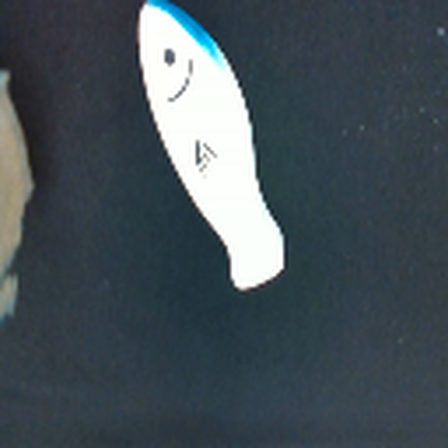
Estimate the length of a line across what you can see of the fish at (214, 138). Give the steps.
True span ≈ 3.5 cm
Endpoints: (169, 156), (250, 124)
Span in pixels = √((250 − 169)² + (156 − 124)²) = 87 px
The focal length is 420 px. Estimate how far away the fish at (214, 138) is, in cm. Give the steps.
Depth = focal length × true span / span in pixels = 420 × 3.5 / 87 = 16.9 cm
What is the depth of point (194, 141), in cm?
17.5
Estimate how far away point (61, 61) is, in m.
0.177
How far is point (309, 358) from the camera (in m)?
0.245
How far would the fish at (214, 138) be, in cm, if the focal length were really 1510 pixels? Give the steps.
Depth = focal length × true span / span in pixels = 1510 × 3.5 / 87 = 60.7 cm
